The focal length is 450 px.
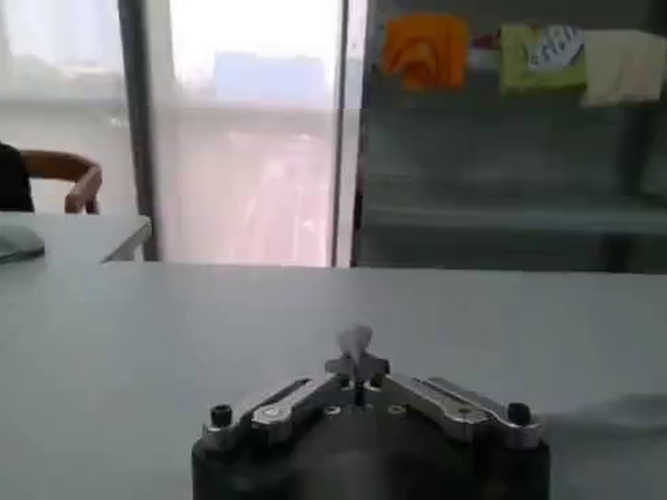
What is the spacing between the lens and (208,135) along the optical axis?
1591mm

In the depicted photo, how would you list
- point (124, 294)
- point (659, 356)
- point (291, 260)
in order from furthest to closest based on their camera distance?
point (291, 260), point (124, 294), point (659, 356)

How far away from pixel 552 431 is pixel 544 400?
0.034m

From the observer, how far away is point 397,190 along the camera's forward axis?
1.250m

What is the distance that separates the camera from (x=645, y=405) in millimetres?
327

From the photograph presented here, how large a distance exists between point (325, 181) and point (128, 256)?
3.581 ft

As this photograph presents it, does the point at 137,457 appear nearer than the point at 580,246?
Yes

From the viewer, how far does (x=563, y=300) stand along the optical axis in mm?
492

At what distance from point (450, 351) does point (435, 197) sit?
87.6cm

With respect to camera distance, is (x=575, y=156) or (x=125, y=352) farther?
(x=575, y=156)

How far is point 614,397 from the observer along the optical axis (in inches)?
13.13

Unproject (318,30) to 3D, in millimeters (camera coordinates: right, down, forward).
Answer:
(-50, -719, 1472)

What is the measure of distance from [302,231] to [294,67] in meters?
0.576

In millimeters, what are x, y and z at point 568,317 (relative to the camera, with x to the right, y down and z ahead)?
(240, 69, 457)

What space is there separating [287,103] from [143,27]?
0.532 m

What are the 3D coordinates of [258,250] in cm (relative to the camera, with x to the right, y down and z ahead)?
(-28.8, 0.3, 171.7)

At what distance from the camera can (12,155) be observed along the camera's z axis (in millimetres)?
1390

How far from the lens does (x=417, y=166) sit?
1.418 metres

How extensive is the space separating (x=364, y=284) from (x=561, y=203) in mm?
951

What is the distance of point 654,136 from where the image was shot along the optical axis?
1350mm

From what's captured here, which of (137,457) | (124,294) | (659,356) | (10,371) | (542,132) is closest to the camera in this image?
(137,457)

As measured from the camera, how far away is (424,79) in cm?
97.7

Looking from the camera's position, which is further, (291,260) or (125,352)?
(291,260)
